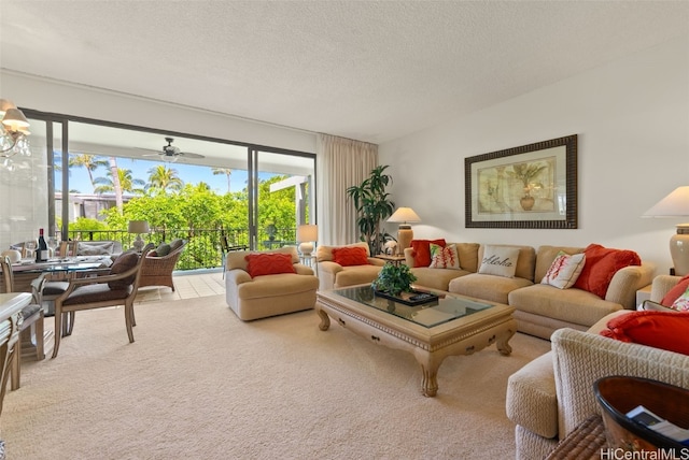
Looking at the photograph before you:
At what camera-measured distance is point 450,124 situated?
181 inches

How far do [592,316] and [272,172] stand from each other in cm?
582

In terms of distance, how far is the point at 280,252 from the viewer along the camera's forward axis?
3.95 metres

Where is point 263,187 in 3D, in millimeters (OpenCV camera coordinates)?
(-2082, -1089, 7551)

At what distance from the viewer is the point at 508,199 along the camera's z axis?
3904 millimetres

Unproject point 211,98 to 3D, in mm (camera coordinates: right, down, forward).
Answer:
(-1724, -1710, 3822)

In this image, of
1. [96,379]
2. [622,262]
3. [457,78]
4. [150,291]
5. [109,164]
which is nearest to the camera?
[96,379]

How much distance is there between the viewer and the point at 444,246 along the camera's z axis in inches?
164

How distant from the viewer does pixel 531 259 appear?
11.3 feet

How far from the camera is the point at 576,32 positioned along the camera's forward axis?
2.52 meters

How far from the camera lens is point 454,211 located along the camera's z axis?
4566 millimetres

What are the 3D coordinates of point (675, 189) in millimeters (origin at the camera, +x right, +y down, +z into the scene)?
(2836, -346, 2525)

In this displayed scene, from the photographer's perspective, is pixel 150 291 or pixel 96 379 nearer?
pixel 96 379

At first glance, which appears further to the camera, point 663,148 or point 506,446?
point 663,148

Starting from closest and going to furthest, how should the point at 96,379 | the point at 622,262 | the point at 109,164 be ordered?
the point at 96,379 → the point at 622,262 → the point at 109,164

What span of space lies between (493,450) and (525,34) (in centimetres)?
309

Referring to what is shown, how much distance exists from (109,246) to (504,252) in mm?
5867

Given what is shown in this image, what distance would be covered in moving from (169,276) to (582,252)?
18.0 feet

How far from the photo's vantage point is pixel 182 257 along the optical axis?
7348mm

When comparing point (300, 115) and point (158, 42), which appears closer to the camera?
point (158, 42)

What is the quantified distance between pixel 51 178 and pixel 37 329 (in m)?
2.33

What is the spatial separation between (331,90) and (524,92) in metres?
2.42

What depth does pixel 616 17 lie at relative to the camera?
2342mm
